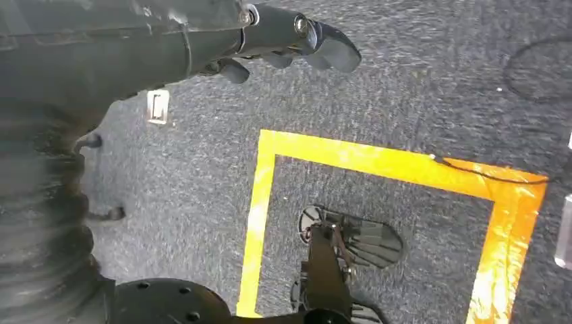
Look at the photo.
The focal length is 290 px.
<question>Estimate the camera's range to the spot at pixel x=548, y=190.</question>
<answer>The range from the camera to the spot at pixel x=548, y=190 is 0.475 metres.</answer>
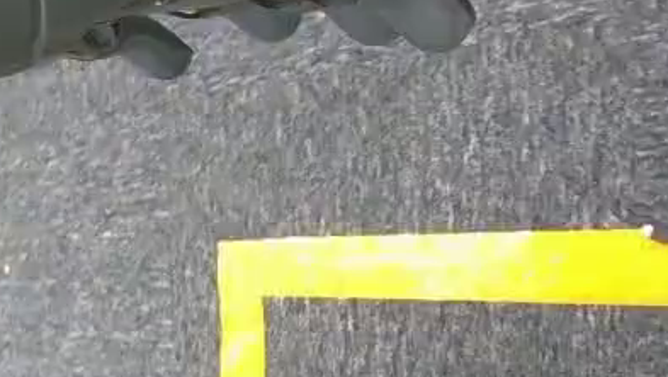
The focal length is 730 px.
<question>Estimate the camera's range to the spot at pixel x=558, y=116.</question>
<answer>The range from the camera to the spot at pixel x=558, y=116 is 0.617 metres.</answer>
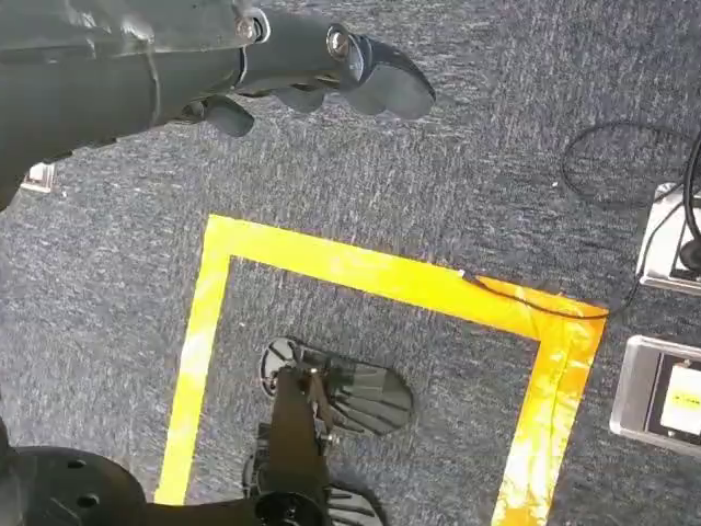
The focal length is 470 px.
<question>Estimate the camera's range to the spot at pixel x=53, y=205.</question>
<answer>The range from the camera to the spot at pixel x=53, y=205 is 0.909 metres.</answer>
